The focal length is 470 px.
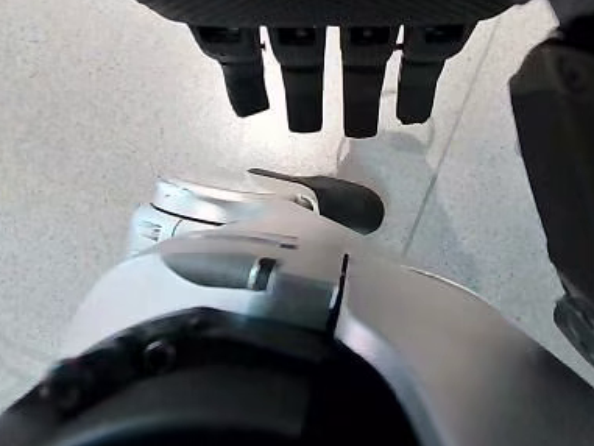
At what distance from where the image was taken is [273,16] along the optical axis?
0.073 metres

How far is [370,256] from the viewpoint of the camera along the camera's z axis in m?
0.088

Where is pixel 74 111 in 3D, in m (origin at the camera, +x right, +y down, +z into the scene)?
(-0.253, -0.129, 0.563)

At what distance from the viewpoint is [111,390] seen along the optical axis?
0.225 ft

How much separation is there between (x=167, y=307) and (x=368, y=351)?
0.039m

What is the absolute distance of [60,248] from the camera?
1.945 feet

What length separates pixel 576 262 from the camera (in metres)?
0.067

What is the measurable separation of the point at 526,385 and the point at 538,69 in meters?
0.044

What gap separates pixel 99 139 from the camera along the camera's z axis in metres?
0.565

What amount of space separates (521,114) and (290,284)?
0.047m

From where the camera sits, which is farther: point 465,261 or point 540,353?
point 465,261

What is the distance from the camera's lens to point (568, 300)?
0.076 m

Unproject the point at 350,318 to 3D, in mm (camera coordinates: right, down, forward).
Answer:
(8, 14, 71)

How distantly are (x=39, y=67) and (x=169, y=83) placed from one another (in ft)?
0.483

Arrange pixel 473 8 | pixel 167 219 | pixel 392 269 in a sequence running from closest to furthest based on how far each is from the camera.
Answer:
1. pixel 473 8
2. pixel 392 269
3. pixel 167 219

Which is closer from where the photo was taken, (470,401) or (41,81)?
(470,401)

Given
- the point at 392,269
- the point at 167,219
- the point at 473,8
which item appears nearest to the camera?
the point at 473,8

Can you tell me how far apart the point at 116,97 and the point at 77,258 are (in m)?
0.194

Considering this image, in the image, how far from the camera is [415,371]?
0.065 meters

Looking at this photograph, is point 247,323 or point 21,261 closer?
point 247,323

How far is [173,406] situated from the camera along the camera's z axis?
0.066 meters

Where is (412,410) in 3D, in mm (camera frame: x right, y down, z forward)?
(16, 25, 64)
